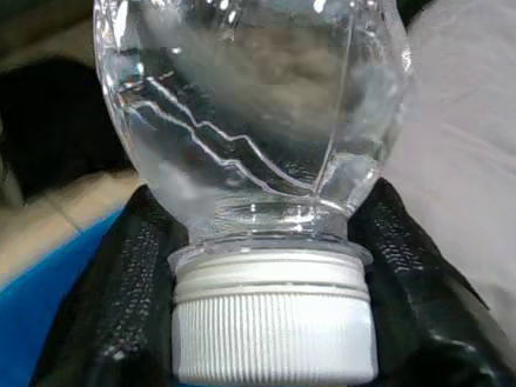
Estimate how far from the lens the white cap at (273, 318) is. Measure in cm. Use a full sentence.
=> The distance between the lens and the white cap at (273, 318) is 6cm.
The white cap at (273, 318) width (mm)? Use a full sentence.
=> The width across the white cap at (273, 318) works out to 17mm.
